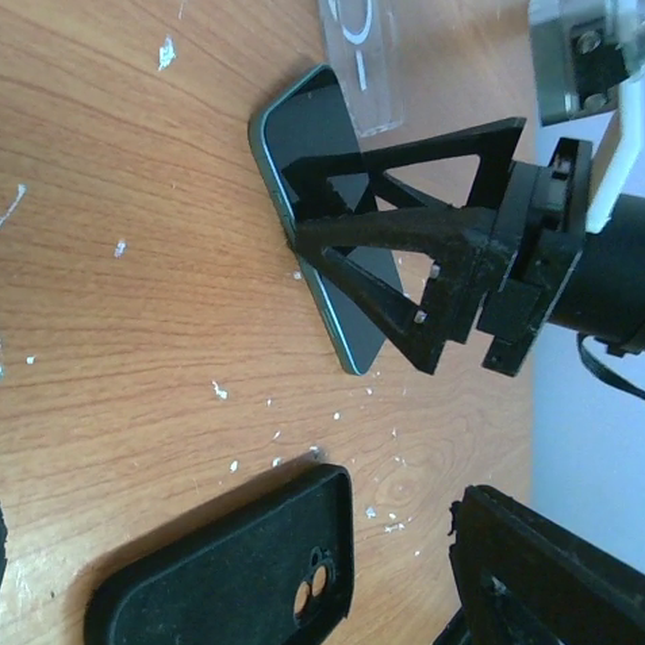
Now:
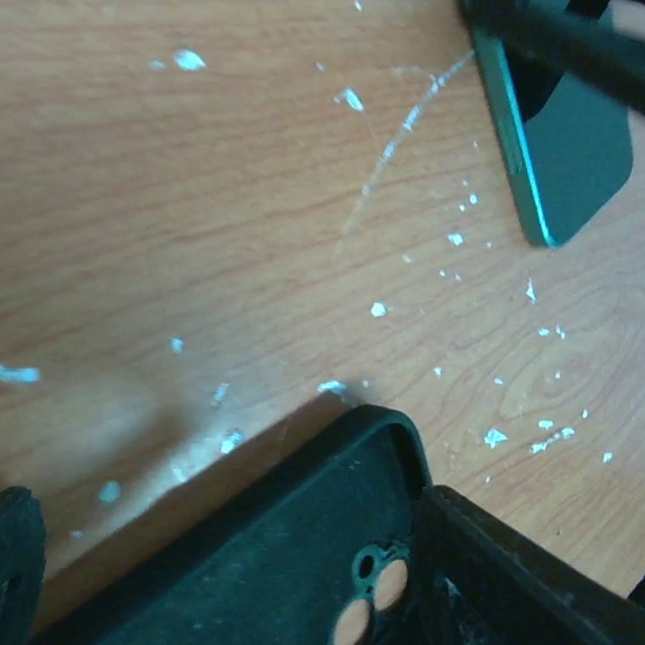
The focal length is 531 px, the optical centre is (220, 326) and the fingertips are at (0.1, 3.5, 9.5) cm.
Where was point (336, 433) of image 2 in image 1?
[317, 471]
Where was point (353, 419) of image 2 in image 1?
[325, 467]
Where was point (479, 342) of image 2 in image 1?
[371, 452]
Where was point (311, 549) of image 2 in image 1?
[297, 536]
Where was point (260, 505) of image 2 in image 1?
[287, 496]
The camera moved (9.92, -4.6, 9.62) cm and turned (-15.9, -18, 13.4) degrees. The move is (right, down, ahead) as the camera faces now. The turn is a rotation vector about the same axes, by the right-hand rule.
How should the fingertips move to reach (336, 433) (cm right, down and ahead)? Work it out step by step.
Same point in image 1: (317, 471)
Lens distortion: small
Corrected for the turn = (317, 471) rotated by (15.9, 18, -13.4) degrees = (517, 279)
Parallax in x = 517 - 336 = 181 px
Pixels from centre = 517 - 220 = 297 px
Depth = (focal length × move right - pixels from centre × move ahead) / parallax = (531 × 9.92 - 297 × 9.62) / 181 = (5267.52 - 2857.14) / 181 = 2410.38 / 181 = 13.3 cm
Right of the camera = (x - centre x) × depth / focal length = (336 - 220) × 13.3 / 531 = 2.9 cm
Down from the camera = (y - centre y) × depth / focal length = (433 - 326) × 13.3 / 531 = 2.7 cm
Offset = (right, down, depth) - fingertips = (2.9, 2.7, 13.3) - (0.1, 3.5, 9.5) = (2.8, -0.8, 3.8) cm
Between the fingers? no
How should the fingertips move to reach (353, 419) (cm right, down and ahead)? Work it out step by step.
Same point in image 1: (325, 467)
Lens distortion: small
Corrected for the turn = (325, 467) rotated by (15.9, 18, -13.4) degrees = (526, 273)
Parallax in x = 526 - 353 = 173 px
Pixels from centre = 526 - 220 = 306 px
Depth = (focal length × move right - pixels from centre × move ahead) / parallax = (531 × 9.92 - 306 × 9.62) / 173 = (5267.52 - 2943.72) / 173 = 2323.8 / 173 = 13.4 cm
Right of the camera = (x - centre x) × depth / focal length = (353 - 220) × 13.4 / 531 = 3.4 cm
Down from the camera = (y - centre y) × depth / focal length = (419 - 326) × 13.4 / 531 = 2.3 cm
Offset = (right, down, depth) - fingertips = (3.4, 2.3, 13.4) - (0.1, 3.5, 9.5) = (3.3, -1.2, 3.9) cm
Between the fingers? no
